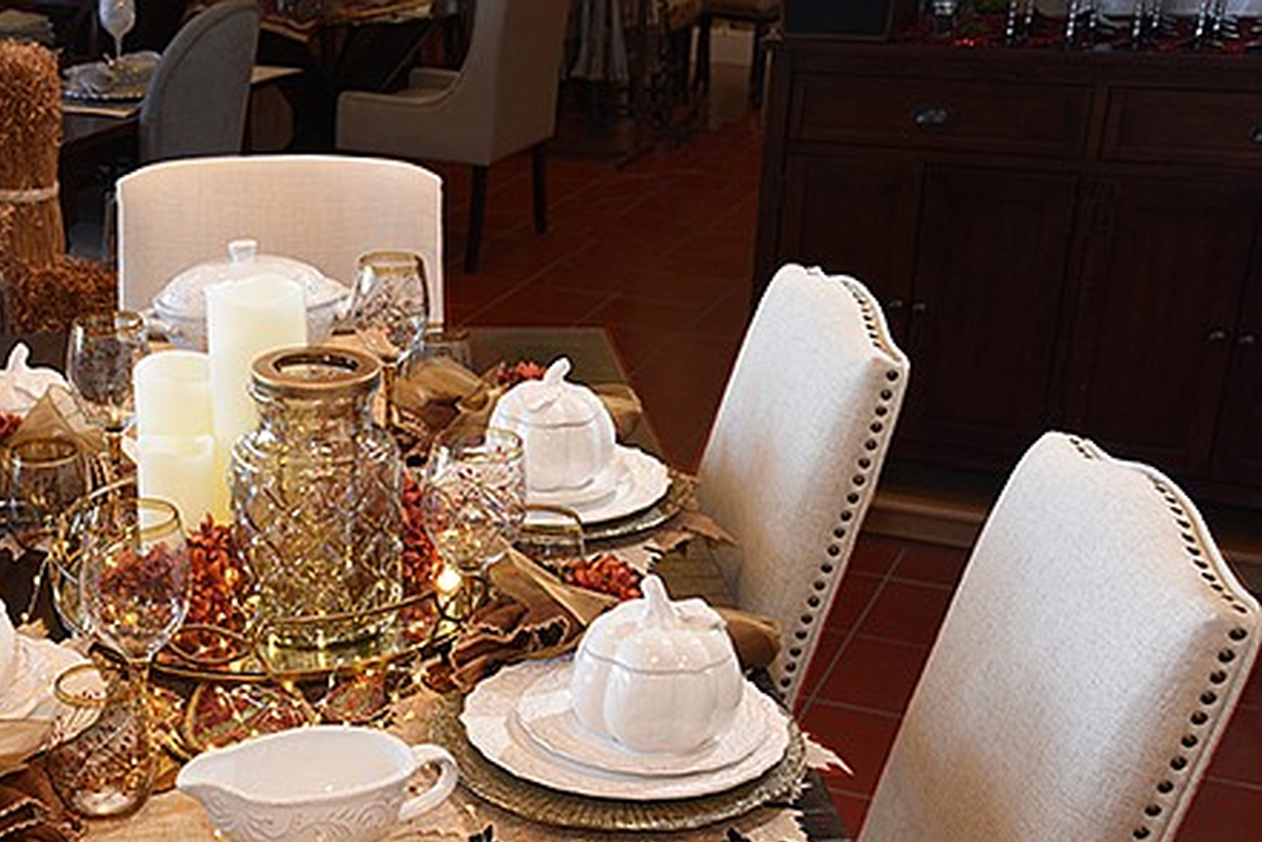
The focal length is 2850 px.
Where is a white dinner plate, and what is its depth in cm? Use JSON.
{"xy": [596, 780], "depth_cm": 236.1}
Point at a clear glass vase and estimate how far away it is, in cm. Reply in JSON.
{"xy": [319, 496], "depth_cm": 258.3}
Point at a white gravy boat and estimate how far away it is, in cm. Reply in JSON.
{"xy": [313, 794], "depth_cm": 224.2}
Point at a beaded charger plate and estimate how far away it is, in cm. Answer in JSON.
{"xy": [610, 809], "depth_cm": 233.9}
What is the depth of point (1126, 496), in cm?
241.4
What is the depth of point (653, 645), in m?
2.35
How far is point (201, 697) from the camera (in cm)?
254.8
